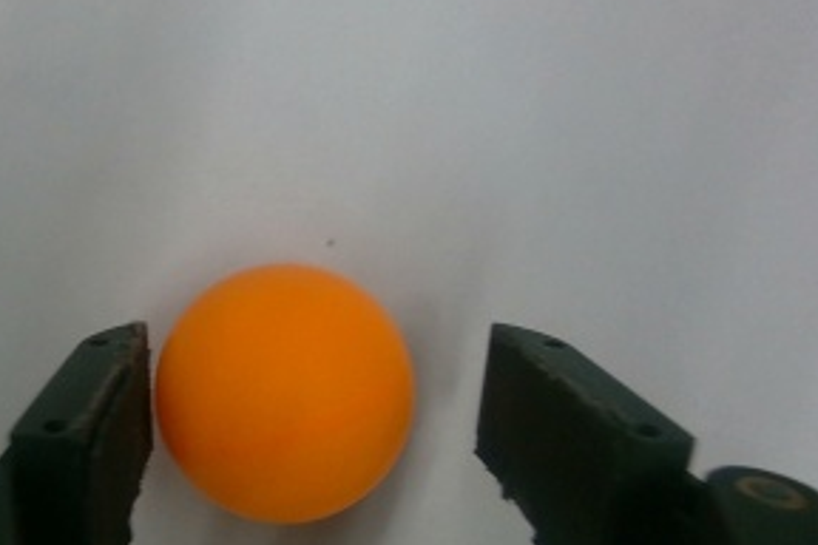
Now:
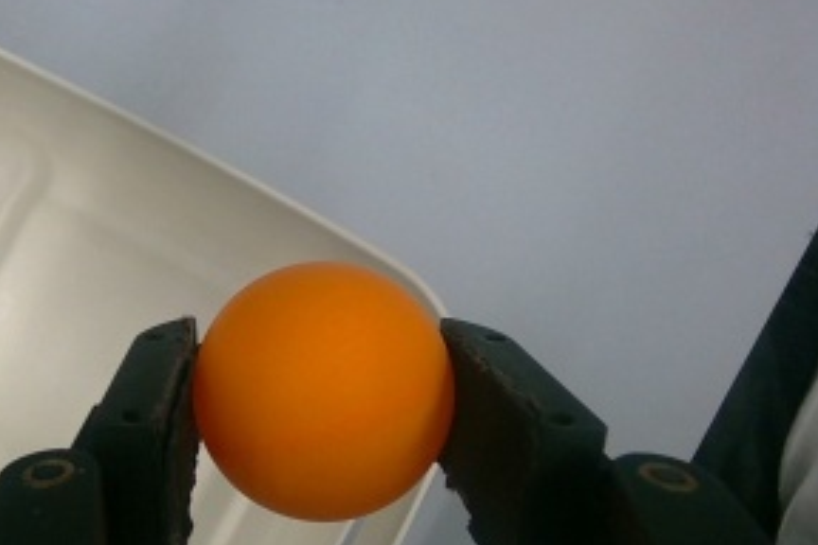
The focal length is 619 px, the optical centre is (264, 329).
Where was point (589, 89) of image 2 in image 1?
[382, 217]
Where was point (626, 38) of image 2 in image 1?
[447, 78]
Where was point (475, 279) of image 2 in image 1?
out of view
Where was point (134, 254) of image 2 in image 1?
out of view
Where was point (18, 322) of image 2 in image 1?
out of view
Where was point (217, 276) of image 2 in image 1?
out of view
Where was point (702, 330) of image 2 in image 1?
out of view
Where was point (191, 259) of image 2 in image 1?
out of view
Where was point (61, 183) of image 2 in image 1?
out of view
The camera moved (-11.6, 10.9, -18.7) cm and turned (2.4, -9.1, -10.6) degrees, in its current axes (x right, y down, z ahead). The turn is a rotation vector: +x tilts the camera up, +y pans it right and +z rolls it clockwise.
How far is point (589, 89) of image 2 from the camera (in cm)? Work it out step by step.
Same point in image 1: (382, 217)
Lens distortion: small
Without the rotation = (382, 217) rotated by (-2.4, 9.1, 10.6) degrees = (504, 273)
Disparity in y = 273 - 89 = 184 px
Pixels from centre = 273 - 329 = -56 px
Depth = (focal length * move down - pixels from centre * move ahead) / disparity = (619 * 10.9 - (-56) * (-18.7)) / 184 = (6747.1 - 1047.2) / 184 = 5699.9 / 184 = 31.0 cm
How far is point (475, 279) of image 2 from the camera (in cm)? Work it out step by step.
Same point in image 1: out of view, so can't triangulate
Estimated depth: about 30.9 cm
